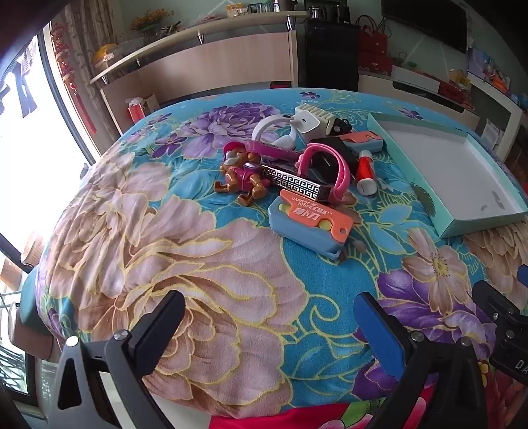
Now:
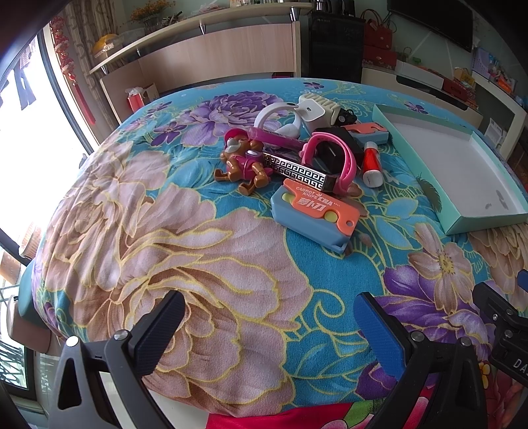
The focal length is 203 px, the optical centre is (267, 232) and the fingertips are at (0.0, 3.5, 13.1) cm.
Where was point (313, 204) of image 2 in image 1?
[308, 213]
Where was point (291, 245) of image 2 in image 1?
[288, 253]
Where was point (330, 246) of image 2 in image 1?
[325, 253]
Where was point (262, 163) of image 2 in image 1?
[259, 175]
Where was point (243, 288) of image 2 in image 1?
[242, 295]
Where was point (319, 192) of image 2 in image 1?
[314, 201]
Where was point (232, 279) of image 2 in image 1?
[231, 286]
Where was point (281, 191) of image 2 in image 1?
[277, 202]
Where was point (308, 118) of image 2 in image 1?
[303, 129]
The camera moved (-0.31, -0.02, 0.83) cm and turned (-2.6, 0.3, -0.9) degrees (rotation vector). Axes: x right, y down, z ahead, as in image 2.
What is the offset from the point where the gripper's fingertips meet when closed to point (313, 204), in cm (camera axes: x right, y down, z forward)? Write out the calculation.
Same point in image 1: (308, 213)
Lens distortion: small
Corrected for the turn = (308, 213) rotated by (2.6, -0.3, 0.9) degrees = (307, 204)
Disparity in x = 307 − 313 = -6 px, too small to triangulate
Estimated depth ≈ 15.2 cm
Right of the camera = (x − centre x) × depth ÷ focal length = (313 − 267) × 15.2 ÷ 203 = 3.4 cm
Down from the camera = (y − centre y) × depth ÷ focal length = (204 − 232) × 15.2 ÷ 203 = -2.1 cm
Offset = (right, down, depth) − fingertips = (3.4, -2.1, 15.2) − (0.0, 3.5, 13.1) = (3.4, -5.6, 2.1) cm
Would closing now pinch that exact spot? no
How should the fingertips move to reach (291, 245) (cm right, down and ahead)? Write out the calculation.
Same point in image 1: (288, 253)
Lens distortion: small
Corrected for the turn = (288, 253) rotated by (2.6, -0.3, 0.9) degrees = (287, 244)
Disparity in x = 287 − 291 = -4 px, too small to triangulate
Estimated depth ≈ 15.7 cm
Right of the camera = (x − centre x) × depth ÷ focal length = (291 − 267) × 15.7 ÷ 203 = 1.9 cm
Down from the camera = (y − centre y) × depth ÷ focal length = (245 − 232) × 15.7 ÷ 203 = 1.0 cm
Offset = (right, down, depth) − fingertips = (1.9, 1.0, 15.7) − (0.0, 3.5, 13.1) = (1.9, -2.5, 2.6) cm
Would closing now pinch that exact spot? no
